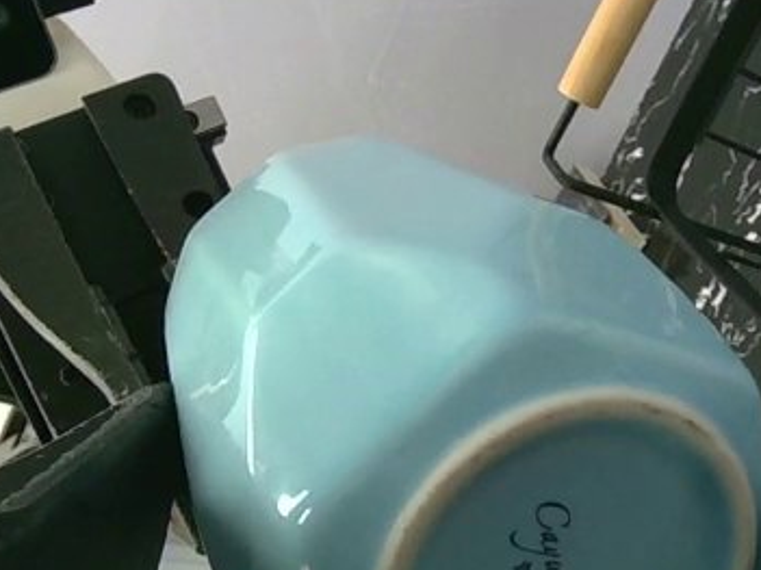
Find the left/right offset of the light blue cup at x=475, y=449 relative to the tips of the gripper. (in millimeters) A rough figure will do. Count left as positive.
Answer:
-5
